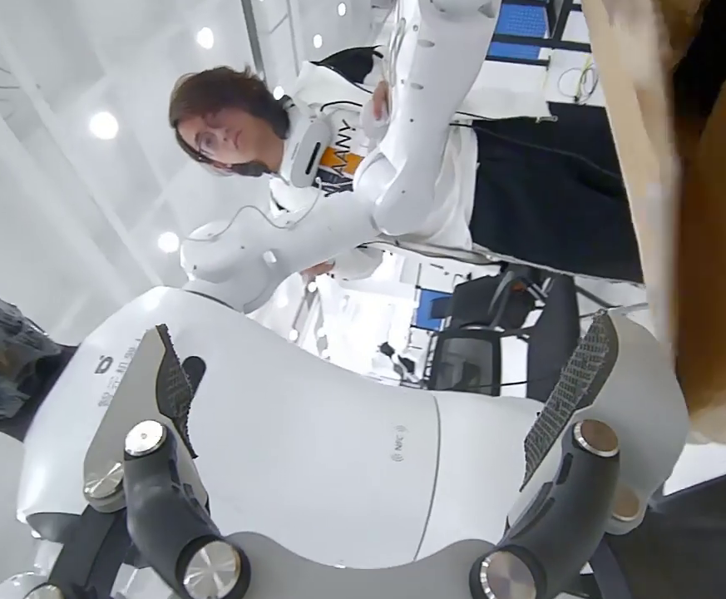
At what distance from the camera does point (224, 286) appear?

Around 0.552 m.

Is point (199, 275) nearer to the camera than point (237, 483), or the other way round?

It looks like point (237, 483) is nearer.

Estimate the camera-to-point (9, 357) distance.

The depth is 0.438 m.

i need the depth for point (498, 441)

0.400 m from the camera.

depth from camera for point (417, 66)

About 0.474 m from the camera.

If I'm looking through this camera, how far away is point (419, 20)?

It's about 0.431 m away.

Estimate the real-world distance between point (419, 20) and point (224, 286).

Just about 0.406 m.

